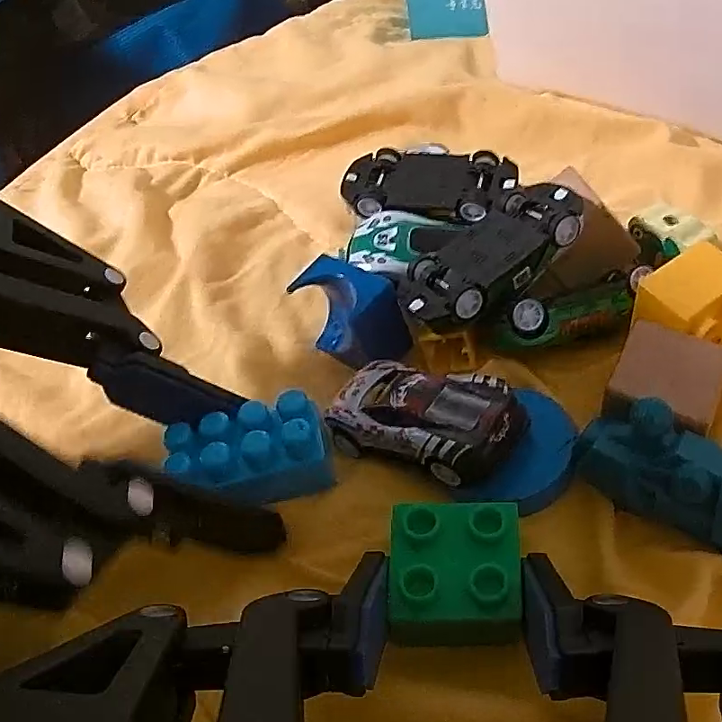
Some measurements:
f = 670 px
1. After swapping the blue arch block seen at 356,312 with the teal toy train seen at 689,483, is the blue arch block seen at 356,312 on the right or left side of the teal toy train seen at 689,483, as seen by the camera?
Right.
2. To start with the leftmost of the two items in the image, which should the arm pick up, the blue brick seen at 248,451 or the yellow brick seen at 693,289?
The blue brick.
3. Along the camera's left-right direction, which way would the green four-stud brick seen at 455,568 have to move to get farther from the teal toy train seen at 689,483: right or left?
Left.
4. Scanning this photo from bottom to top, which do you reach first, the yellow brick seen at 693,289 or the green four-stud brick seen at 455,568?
The green four-stud brick.
